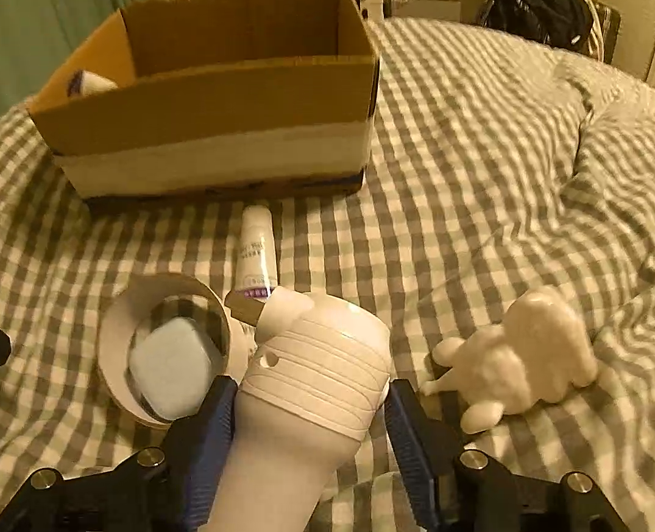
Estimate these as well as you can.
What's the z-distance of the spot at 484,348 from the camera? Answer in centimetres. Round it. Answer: around 15 cm
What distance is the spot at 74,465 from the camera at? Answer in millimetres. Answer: around 141 mm
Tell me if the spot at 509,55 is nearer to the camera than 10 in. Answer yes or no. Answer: no
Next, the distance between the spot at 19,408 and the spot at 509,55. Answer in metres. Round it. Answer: around 0.62 m
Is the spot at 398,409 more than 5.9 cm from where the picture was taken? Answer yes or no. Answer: yes
